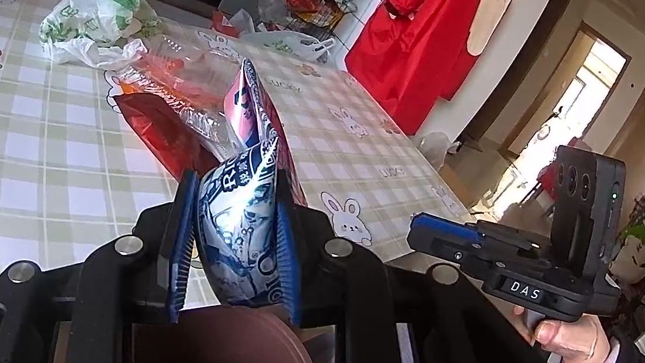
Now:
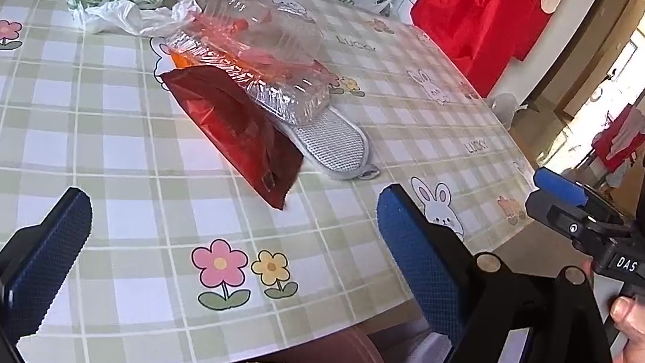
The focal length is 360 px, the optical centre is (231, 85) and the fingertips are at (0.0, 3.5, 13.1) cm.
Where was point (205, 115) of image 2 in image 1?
[145, 128]
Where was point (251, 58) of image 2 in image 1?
[184, 89]
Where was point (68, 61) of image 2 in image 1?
[39, 84]
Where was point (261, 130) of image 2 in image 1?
[188, 143]
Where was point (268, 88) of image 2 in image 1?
[196, 113]
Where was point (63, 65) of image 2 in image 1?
[35, 86]
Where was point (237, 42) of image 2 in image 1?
[174, 77]
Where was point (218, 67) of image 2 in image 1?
[157, 95]
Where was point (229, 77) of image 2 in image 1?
[166, 103]
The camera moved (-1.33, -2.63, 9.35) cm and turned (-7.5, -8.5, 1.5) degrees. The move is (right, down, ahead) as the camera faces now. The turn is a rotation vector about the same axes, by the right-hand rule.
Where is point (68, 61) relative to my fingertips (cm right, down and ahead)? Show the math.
Match in image 1: (39, 84)
Lens distortion: too large to triangulate
Depth by eye ≈ 33.5 cm
Right of the camera ≈ -16.4 cm
Down from the camera ≈ -2.4 cm
From the fingertips = (right, down, depth) − fingertips = (-16.4, -2.4, 33.5) − (0.0, 3.5, 13.1) = (-16.4, -5.9, 20.4) cm
Between the fingers? no
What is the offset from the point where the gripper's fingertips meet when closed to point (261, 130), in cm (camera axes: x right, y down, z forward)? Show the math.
Match in image 1: (188, 143)
Lens distortion: small
Corrected for the turn = (188, 143) rotated by (7.5, 8.5, -1.5) degrees = (243, 95)
Parallax in y = 95 − 130 = -35 px
Pixels from centre = 95 − 85 = 10 px
Depth = (focal length × move down − pixels from centre × move ahead) / parallax = (360 × (-2.63) − 10 × 9.35) / (-35) = (-946.8 − 93.5) / (-35) = -1040.3 / (-35) = 29.7 cm
Right of the camera = (x − centre x) × depth / focal length = (261 − 231) × 29.7 / 360 = 2.5 cm
Down from the camera = (y − centre y) × depth / focal length = (130 − 85) × 29.7 / 360 = 3.7 cm
From the fingertips = (right, down, depth) − fingertips = (2.5, 3.7, 29.7) − (0.0, 3.5, 13.1) = (2.5, 0.2, 16.6) cm
Between the fingers? no
